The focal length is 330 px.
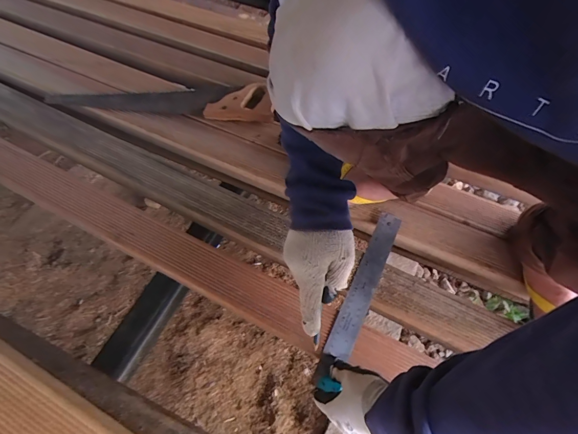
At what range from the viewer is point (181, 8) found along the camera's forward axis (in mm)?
945

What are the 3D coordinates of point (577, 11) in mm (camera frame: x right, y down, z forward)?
(128, -92, 145)

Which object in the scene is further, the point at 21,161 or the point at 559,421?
the point at 21,161

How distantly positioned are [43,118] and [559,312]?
0.910 meters

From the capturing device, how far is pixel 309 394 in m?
1.296

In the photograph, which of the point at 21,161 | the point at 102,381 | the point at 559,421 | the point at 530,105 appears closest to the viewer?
the point at 530,105

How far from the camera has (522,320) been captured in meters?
1.407

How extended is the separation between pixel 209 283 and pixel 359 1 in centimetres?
43.3

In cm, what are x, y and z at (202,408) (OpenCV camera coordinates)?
(-33.4, 74.0, 126.3)

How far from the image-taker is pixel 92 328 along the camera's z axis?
1.424 m

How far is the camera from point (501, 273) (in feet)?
1.737

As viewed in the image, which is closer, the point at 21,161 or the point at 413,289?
the point at 413,289

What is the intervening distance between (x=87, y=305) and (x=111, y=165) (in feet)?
3.664

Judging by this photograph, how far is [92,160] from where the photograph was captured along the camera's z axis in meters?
0.652

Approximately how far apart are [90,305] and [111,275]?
15.5cm

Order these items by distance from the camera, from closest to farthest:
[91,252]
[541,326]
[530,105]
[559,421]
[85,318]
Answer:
[530,105] → [559,421] → [541,326] → [85,318] → [91,252]

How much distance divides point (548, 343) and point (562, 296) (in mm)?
303

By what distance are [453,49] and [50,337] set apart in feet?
5.863

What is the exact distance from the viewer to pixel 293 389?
1.302m

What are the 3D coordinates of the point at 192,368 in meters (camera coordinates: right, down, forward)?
(-0.393, 0.619, 1.330)

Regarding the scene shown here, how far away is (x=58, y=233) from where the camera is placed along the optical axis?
1658 mm

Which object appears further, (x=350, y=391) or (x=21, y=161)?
(x=21, y=161)

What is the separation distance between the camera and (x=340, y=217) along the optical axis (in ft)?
1.355
